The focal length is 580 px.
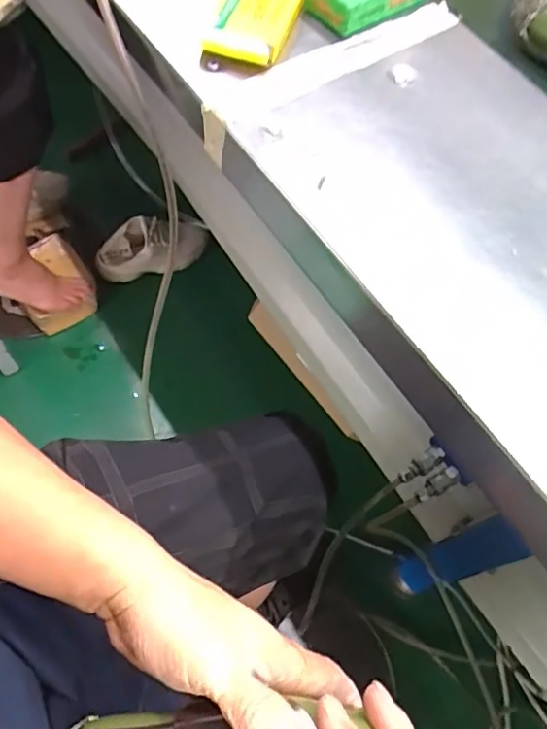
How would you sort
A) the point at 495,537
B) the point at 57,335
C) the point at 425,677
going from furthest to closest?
the point at 57,335, the point at 425,677, the point at 495,537

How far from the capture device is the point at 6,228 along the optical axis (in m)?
0.90

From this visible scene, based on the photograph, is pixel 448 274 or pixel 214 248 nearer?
pixel 448 274

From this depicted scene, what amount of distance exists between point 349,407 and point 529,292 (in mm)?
822

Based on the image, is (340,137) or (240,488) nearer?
(340,137)

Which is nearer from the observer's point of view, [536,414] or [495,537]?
[536,414]

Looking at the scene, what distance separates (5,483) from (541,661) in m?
0.73

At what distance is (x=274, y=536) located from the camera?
1.824ft

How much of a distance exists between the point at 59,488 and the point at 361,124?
0.33m

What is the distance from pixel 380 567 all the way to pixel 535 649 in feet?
0.95

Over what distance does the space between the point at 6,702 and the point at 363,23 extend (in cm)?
53.7

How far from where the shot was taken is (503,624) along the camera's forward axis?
79.3cm

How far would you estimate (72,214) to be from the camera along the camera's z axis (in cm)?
119.3

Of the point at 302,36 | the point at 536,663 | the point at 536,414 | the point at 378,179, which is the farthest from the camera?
the point at 536,663

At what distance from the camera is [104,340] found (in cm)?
113.8

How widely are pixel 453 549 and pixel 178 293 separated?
73.4cm

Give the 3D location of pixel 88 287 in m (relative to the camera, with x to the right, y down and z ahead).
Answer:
(-0.355, -0.148, 1.101)

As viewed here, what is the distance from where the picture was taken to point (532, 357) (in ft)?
1.22

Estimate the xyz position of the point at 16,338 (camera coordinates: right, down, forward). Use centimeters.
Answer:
(-50.2, -5.1, 111.5)

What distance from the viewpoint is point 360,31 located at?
0.48 m

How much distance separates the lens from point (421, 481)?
66.4 cm

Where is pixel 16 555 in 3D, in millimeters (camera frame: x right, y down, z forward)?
(-134, 99, 296)

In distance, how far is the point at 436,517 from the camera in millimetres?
777
